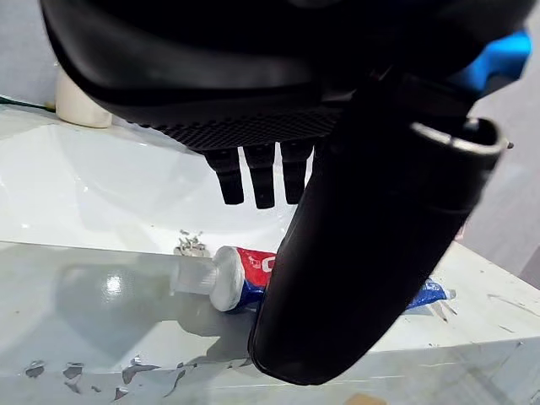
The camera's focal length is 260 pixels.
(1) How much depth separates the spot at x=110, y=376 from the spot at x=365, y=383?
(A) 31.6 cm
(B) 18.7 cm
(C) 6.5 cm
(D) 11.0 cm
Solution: C
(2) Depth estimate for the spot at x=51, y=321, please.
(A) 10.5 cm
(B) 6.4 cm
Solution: A
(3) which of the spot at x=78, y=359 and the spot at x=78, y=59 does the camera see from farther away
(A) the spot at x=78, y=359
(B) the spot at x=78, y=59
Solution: A
